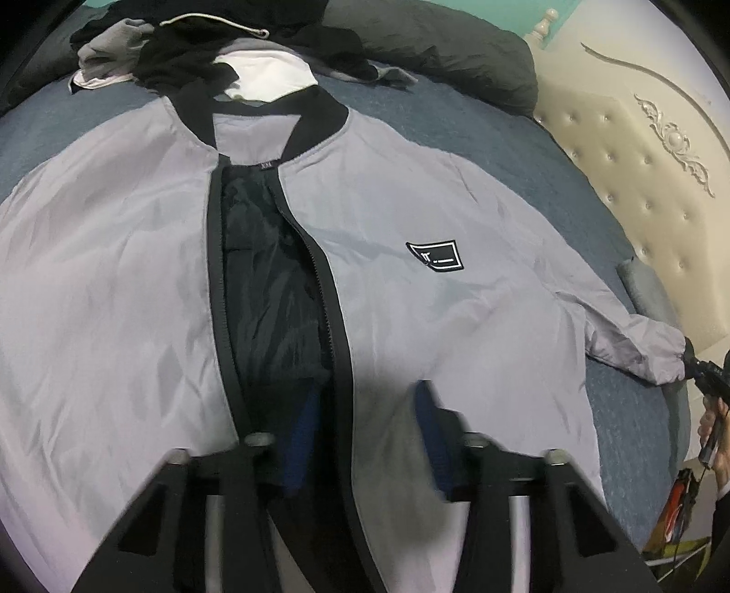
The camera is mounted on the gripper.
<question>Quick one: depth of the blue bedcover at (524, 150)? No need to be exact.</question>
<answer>about 51 centimetres</answer>
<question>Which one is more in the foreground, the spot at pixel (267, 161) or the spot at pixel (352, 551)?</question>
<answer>the spot at pixel (352, 551)</answer>
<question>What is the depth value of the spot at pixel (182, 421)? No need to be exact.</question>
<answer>about 10 centimetres</answer>
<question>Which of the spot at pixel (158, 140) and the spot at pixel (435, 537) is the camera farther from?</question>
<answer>the spot at pixel (158, 140)</answer>
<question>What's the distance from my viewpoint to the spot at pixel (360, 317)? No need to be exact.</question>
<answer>about 15 centimetres</answer>
